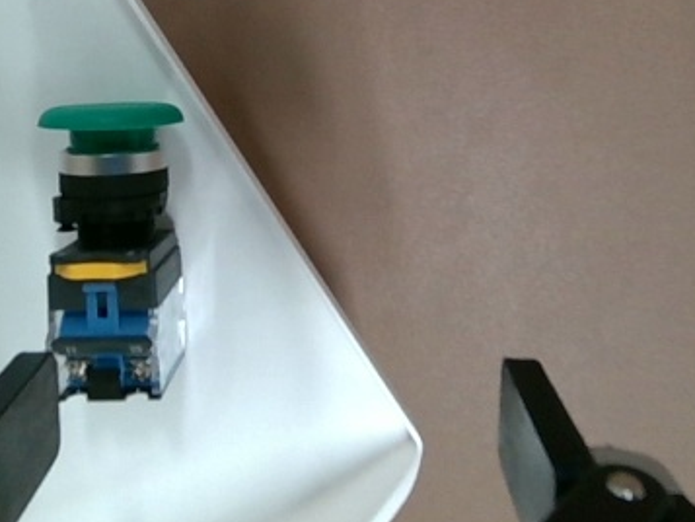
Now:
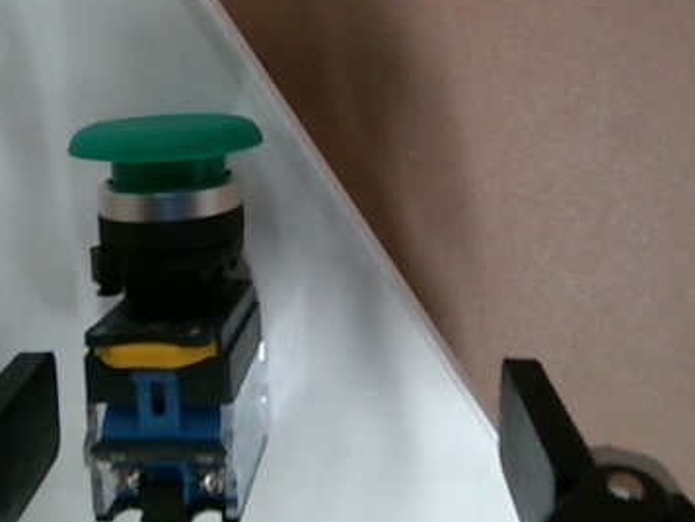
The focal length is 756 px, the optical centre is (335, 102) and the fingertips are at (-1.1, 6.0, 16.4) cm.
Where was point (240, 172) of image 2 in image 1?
[166, 144]
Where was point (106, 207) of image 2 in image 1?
[65, 165]
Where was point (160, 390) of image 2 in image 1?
[104, 298]
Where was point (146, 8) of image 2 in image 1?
[97, 22]
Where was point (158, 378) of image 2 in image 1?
[102, 289]
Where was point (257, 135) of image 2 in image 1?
[180, 115]
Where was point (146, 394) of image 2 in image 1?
[94, 302]
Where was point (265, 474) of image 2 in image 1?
[182, 376]
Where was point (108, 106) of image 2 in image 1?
[64, 96]
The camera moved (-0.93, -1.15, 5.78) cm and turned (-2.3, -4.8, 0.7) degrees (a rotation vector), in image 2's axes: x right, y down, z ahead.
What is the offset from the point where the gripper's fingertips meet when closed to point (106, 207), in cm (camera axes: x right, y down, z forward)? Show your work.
Match in image 1: (65, 165)
Lens distortion: small
Without the rotation = (65, 165) rotated by (2.3, 4.8, -0.7) degrees = (136, 136)
Parallax in y = 136 − 207 = -71 px
Pixels from centre = 136 − 102 = 34 px
Depth = (focal length × move down − pixels from centre × move ahead) / parallax = (756 × (-1.15) − 34 × 5.78) / (-71) = (-869.4 − 196.52) / (-71) = -1065.92 / (-71) = 15.0 cm
Right of the camera = (x − centre x) × depth / focal length = (106 − 335) × 15.0 / 756 = -4.5 cm
Down from the camera = (y − centre y) × depth / focal length = (207 − 102) × 15.0 / 756 = 2.1 cm
Offset = (right, down, depth) − fingertips = (-4.5, 2.1, 15.0) − (-1.1, 6.0, 16.4) = (-3.4, -3.9, -1.4) cm
If I closed now, would that point be between the fingertips? no
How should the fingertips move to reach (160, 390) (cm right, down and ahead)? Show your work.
Match in image 1: (104, 298)
Lens distortion: small
Without the rotation = (104, 298) rotated by (2.3, 4.8, -0.7) degrees = (176, 264)
Parallax in y = 264 − 390 = -126 px
Pixels from centre = 264 − 102 = 162 px
Depth = (focal length × move down − pixels from centre × move ahead) / parallax = (756 × (-1.15) − 162 × 5.78) / (-126) = (-869.4 − 936.36) / (-126) = -1805.76 / (-126) = 14.3 cm
Right of the camera = (x − centre x) × depth / focal length = (160 − 335) × 14.3 / 756 = -3.3 cm
Down from the camera = (y − centre y) × depth / focal length = (390 − 102) × 14.3 / 756 = 5.4 cm
Offset = (right, down, depth) − fingertips = (-3.3, 5.4, 14.3) − (-1.1, 6.0, 16.4) = (-2.2, -0.6, -2.1) cm
If I closed now, would that point be between the fingertips? maybe
